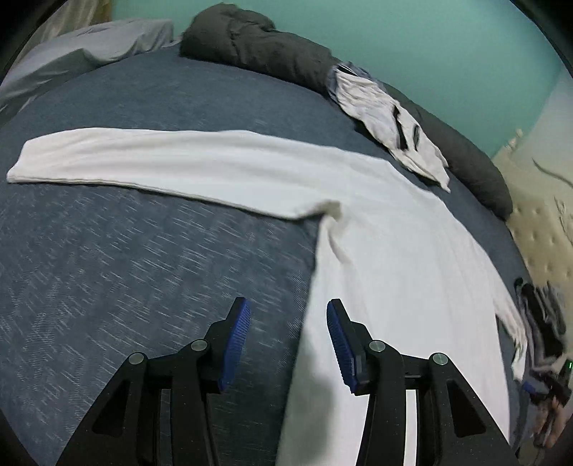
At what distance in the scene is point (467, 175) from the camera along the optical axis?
0.70 meters

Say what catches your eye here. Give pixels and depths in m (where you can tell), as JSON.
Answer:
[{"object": "blue woven bedspread", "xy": [143, 257], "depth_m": 0.146}, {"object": "dark grey duvet", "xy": [258, 39]}]

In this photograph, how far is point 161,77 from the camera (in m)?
0.35

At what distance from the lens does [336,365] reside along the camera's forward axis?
0.521ft

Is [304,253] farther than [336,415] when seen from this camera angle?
Yes

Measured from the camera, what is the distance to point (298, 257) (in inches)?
8.14

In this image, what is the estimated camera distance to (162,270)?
0.15 metres

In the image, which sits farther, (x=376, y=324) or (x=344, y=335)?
(x=376, y=324)

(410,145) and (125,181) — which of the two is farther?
(410,145)

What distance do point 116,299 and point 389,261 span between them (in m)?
0.28

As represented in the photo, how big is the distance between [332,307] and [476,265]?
488 millimetres

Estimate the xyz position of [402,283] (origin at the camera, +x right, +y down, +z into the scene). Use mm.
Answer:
(140, 48, 241)

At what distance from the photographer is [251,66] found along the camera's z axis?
52.4 cm

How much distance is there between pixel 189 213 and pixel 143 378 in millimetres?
156

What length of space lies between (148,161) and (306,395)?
10.42 inches

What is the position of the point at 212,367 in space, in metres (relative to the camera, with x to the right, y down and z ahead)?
(-0.027, 0.044, 0.067)

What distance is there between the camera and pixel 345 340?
0.08 meters

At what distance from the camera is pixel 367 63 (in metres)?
0.72
